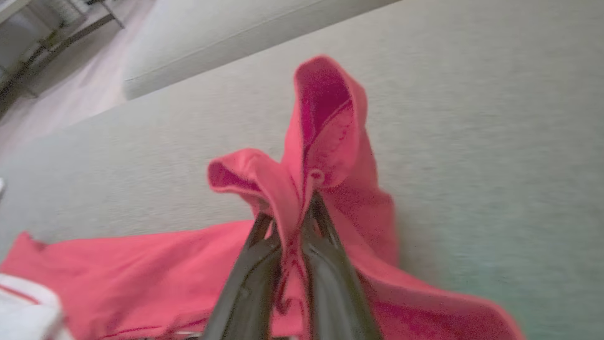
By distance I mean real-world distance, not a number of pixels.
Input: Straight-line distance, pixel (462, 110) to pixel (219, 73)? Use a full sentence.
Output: Taking depth into account, pixel (462, 110) and pixel (219, 73) are 0.270 m apart.
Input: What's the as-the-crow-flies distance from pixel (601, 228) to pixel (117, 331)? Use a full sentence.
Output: A straight line from pixel (601, 228) to pixel (117, 331) would be 0.255 m long.
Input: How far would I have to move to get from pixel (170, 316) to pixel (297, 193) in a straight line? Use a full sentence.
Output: The estimated distance from pixel (297, 193) to pixel (170, 316) is 0.123 m.
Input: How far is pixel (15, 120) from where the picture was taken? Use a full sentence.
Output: From the viewpoint of this photo, pixel (15, 120) is 1.799 m away.
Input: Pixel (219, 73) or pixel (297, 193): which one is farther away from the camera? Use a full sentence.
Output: Checking pixel (219, 73) against pixel (297, 193), the farther from the camera turns out to be pixel (219, 73).
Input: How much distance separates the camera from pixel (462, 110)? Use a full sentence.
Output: From the lens, pixel (462, 110) is about 0.202 m away.
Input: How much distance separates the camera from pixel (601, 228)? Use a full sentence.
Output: The distance between the lens and pixel (601, 228) is 0.141 m.
